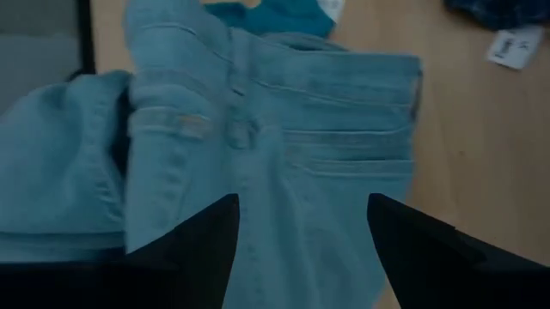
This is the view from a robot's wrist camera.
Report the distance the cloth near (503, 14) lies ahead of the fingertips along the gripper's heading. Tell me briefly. Looks like 225 millimeters.
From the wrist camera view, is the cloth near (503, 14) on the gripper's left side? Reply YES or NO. NO.
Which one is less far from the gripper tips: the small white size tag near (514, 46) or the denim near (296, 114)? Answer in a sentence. The answer is the denim.
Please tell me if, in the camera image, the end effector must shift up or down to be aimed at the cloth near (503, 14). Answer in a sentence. Go up to aim at the cloth near (503, 14).
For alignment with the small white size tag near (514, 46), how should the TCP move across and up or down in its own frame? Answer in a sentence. You'd move 245 millimeters to the right and 61 millimeters up.
